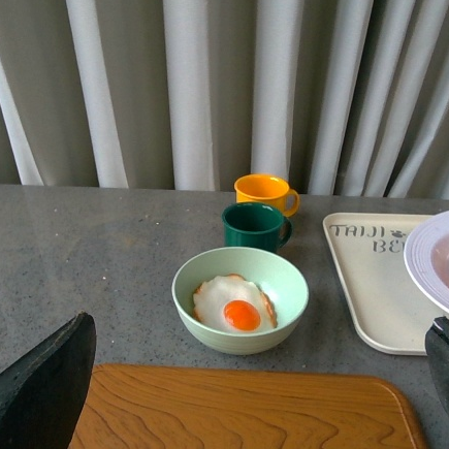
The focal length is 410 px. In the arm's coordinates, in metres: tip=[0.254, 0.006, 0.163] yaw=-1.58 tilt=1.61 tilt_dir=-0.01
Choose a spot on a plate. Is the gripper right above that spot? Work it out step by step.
Plate: at (438, 267)
Going straight down, the gripper lands: below the picture
Gap right in the picture ≈ 0.249 m
Gap up in the picture ≈ 0.325 m
Picture right, in the arm's axes = (cos(yaw), sin(yaw)) = (cos(-1.58), sin(-1.58)) = (-0.009, -1.000)
Picture up, in the arm's axes = (-sin(yaw), cos(yaw)) = (1.000, -0.009)
Move = gap right × picture right + gap up × picture up = 0.249 × (-0.009, -1.000) + 0.325 × (1.000, -0.009) = (0.323, -0.252) m
Target = tip + move = (0.254, 0.006) + (0.323, -0.252) = (0.577, -0.246) m
Distance to move = √(0.323² + (-0.252)²) = 0.410 m
Lined up (within 0.02 m)? 0.410 ≥ 0.02, so no
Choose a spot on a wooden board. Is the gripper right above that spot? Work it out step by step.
Wooden board: at (242, 426)
Going straight down, the gripper lands: below the picture
Gap right in the picture ≈ 0.014 m
Gap up in the picture ≈ 0.131 m
Picture right, in the arm's axes = (cos(yaw), sin(yaw)) = (cos(-1.58), sin(-1.58)) = (-0.009, -1.000)
Picture up, in the arm's axes = (-sin(yaw), cos(yaw)) = (1.000, -0.009)
Move = gap right × picture right + gap up × picture up = 0.014 × (-0.009, -1.000) + 0.131 × (1.000, -0.009) = (0.131, -0.015) m
Target = tip + move = (0.254, 0.006) + (0.131, -0.015) = (0.385, -0.009) m
Distance to move = √(0.131² + (-0.015)²) = 0.132 m
Lined up (within 0.02 m)? 0.132 ≥ 0.02, so no
